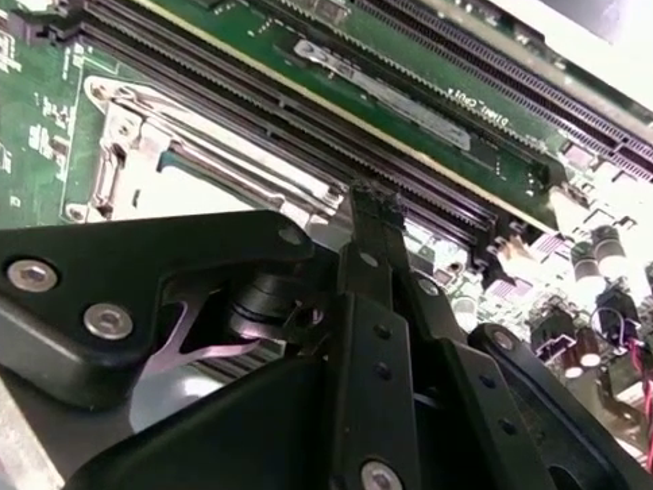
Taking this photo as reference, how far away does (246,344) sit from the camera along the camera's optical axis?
0.353 ft

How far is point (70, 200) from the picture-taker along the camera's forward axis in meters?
0.199

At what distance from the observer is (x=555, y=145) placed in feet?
0.473

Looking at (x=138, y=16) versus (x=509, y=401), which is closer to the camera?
(x=509, y=401)

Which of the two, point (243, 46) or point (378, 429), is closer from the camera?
point (378, 429)

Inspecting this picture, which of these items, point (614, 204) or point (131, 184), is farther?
point (131, 184)

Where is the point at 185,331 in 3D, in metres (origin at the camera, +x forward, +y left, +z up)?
(0.097, 0.026, -0.016)

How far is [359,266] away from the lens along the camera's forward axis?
0.374 feet

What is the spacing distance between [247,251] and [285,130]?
67 mm

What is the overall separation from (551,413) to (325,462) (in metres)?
0.058

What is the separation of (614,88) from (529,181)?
7.0cm

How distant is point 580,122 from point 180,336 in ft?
0.346

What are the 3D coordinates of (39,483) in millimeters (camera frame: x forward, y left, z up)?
(65, 36, -30)

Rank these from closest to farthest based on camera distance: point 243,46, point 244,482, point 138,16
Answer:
point 244,482 < point 243,46 < point 138,16

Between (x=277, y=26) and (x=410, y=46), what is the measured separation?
34mm

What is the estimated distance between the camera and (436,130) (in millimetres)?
129

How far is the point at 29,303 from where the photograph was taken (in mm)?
68

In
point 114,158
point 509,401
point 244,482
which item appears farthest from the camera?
point 114,158

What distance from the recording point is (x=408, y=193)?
0.533 ft

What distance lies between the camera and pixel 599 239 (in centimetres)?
15.8

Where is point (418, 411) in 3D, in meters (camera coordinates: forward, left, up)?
(0.089, -0.015, -0.028)

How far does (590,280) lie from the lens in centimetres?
15.8

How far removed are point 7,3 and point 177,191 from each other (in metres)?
0.072
